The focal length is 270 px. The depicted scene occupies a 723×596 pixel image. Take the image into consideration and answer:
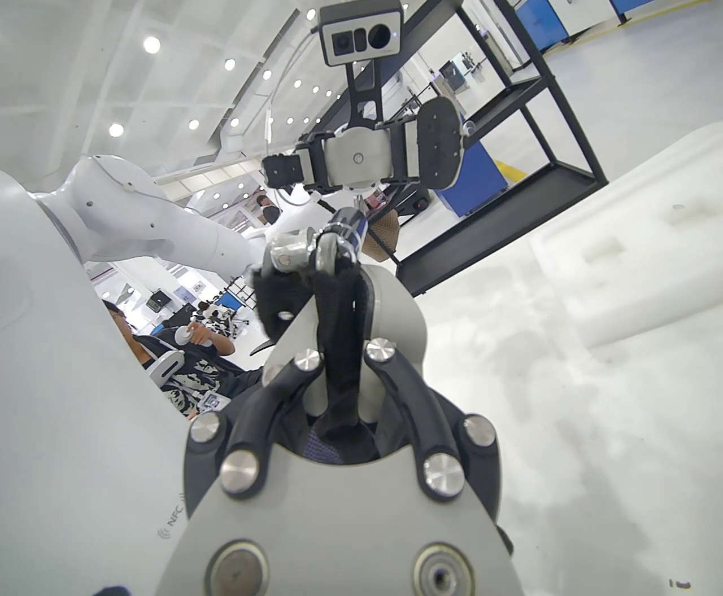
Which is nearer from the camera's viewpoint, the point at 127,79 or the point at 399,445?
the point at 399,445

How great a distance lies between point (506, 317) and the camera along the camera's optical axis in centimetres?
39.6

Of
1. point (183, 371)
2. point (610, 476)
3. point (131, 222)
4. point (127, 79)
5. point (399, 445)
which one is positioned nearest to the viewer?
point (399, 445)

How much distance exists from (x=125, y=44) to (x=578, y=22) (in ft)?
20.617

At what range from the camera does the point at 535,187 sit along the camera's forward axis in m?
1.021

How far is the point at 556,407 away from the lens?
10.47 inches

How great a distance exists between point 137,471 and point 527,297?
1.657ft

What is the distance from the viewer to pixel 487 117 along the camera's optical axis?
0.878m

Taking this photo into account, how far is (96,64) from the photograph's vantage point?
10.174ft

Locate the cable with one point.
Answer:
(339,333)

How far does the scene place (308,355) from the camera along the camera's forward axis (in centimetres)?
8.9

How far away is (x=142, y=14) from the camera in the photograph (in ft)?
9.903

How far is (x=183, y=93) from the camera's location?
14.816ft

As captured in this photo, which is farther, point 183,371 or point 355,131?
point 183,371

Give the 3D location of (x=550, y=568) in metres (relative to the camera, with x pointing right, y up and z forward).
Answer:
(0.152, -0.215, 0.183)

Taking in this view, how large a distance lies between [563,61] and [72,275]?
589.2 centimetres

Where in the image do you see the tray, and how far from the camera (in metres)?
(627,248), 0.291 metres

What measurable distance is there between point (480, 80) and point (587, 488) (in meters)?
5.956

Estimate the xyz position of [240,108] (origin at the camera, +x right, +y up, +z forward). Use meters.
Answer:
(-2.366, 3.760, 5.558)
